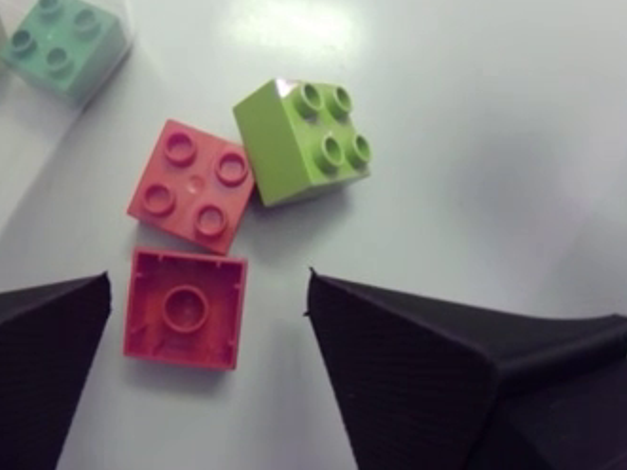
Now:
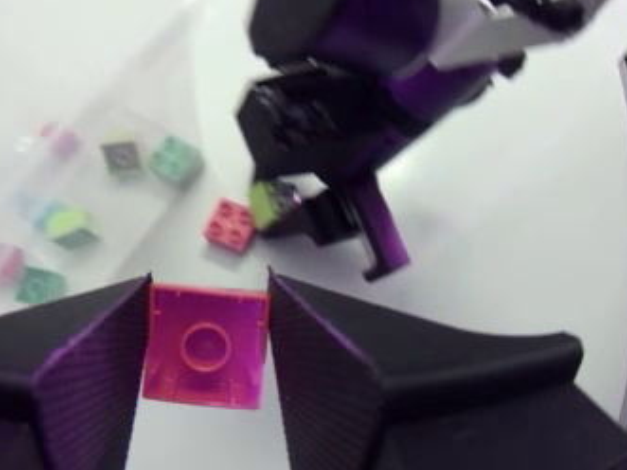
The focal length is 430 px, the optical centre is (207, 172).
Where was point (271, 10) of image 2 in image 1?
out of view
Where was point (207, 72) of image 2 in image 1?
out of view
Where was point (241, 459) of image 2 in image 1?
out of view
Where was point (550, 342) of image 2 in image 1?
on the gripper
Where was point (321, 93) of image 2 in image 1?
out of view
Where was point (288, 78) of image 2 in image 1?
out of view
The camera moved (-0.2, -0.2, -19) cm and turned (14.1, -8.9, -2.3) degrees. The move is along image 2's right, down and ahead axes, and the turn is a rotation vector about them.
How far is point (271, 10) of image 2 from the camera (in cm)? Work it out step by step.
Same point in image 1: out of view, so can't triangulate
Estimated depth: about 16.1 cm
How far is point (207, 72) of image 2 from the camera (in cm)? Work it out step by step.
Same point in image 1: out of view, so can't triangulate
Estimated depth: about 40.2 cm
